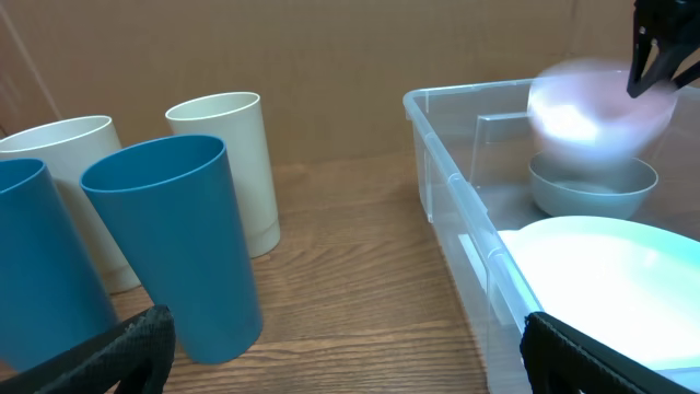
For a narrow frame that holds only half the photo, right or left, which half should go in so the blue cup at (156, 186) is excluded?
right
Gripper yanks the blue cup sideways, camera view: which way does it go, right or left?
right
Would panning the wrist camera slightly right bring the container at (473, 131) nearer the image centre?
yes
